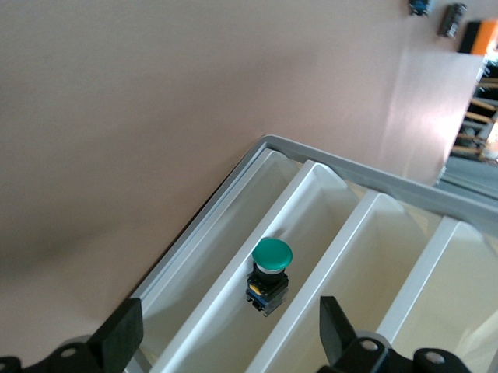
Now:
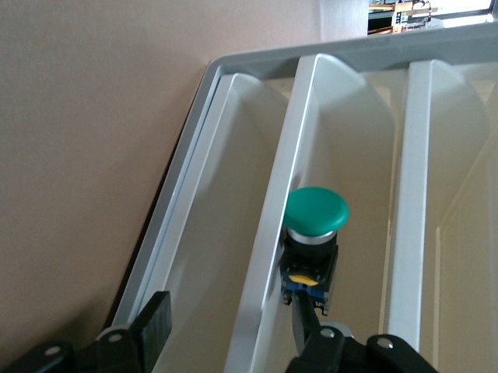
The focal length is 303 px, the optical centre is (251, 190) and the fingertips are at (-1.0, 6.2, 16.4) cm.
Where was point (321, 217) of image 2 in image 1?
[271, 259]
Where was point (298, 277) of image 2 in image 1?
[253, 287]
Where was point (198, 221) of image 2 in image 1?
[217, 231]
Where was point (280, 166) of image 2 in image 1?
[265, 220]
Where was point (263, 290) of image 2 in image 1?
[226, 282]
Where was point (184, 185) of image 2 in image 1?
[218, 208]
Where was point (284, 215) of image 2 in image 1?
[254, 249]
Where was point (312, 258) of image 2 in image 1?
[264, 280]
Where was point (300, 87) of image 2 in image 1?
[299, 177]
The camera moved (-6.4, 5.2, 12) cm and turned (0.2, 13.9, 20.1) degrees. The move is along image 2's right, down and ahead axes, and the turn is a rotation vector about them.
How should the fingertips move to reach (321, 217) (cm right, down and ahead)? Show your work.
Same point in image 1: (271, 259)
Lens distortion: small
With the camera's turn undone = (271, 259) rotated by (-0.2, -13.9, -20.1) degrees = (221, 262)
Parallax in x = 221 − 321 = -100 px
Pixels from centre = 221 − 251 = -30 px
Depth = (focal length × move right − pixels from centre × move ahead) ÷ parallax = (303 × (-6.4) − (-30) × 12) ÷ (-100) = (-1939.2 − (-360)) ÷ (-100) = -1579.2 ÷ (-100) = 15.8 cm
Right of the camera = (x − centre x) × depth ÷ focal length = (321 − 251) × 15.8 ÷ 303 = 3.7 cm
Down from the camera = (y − centre y) × depth ÷ focal length = (217 − 190) × 15.8 ÷ 303 = 1.4 cm
Offset = (right, down, depth) − fingertips = (3.7, 1.4, 15.8) − (-1.0, 6.2, 16.4) = (4.7, -4.8, -0.6) cm
Is that point where the fingertips would close? no
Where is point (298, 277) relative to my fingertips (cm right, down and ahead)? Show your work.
Same point in image 1: (253, 287)
Lens distortion: small
With the camera's turn undone = (253, 287) rotated by (-0.2, -13.9, -20.1) degrees = (214, 296)
Parallax in x = 214 − 298 = -84 px
Pixels from centre = 214 − 251 = -37 px
Depth = (focal length × move right − pixels from centre × move ahead) ÷ parallax = (303 × (-6.4) − (-37) × 12) ÷ (-84) = (-1939.2 − (-444)) ÷ (-84) = -1495.2 ÷ (-84) = 17.8 cm
Right of the camera = (x − centre x) × depth ÷ focal length = (298 − 251) × 17.8 ÷ 303 = 2.8 cm
Down from the camera = (y − centre y) × depth ÷ focal length = (277 − 190) × 17.8 ÷ 303 = 5.1 cm
Offset = (right, down, depth) − fingertips = (2.8, 5.1, 17.8) − (-1.0, 6.2, 16.4) = (3.8, -1.1, 1.4) cm
Is that point where the fingertips would close? no
